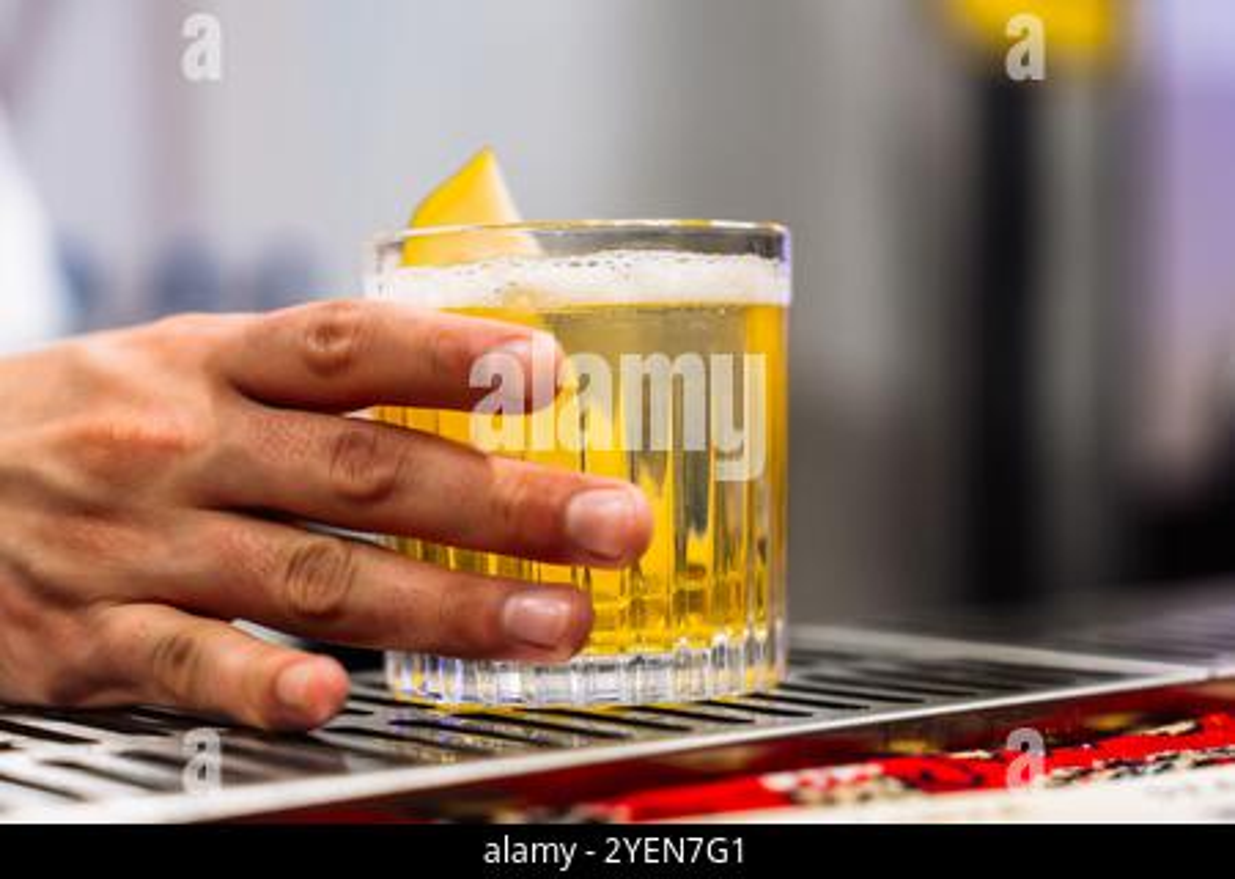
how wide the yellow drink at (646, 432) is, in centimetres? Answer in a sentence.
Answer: The physical width of the yellow drink at (646, 432) comes out to 8 cm.
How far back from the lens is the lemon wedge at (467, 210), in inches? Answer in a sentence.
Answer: From the viewpoint of this photo, the lemon wedge at (467, 210) is 24 in away.
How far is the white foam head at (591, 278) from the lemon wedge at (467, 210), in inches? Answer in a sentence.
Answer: Going straight from the white foam head at (591, 278) to the lemon wedge at (467, 210) covers 2 in.
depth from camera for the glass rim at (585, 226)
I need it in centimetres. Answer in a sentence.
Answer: The glass rim at (585, 226) lies at roughly 57 cm from the camera.
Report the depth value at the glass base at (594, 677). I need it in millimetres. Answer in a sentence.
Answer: In camera coordinates, the glass base at (594, 677) has a depth of 573 mm.
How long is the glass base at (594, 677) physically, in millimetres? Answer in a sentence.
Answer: In real life, the glass base at (594, 677) is about 76 mm long.
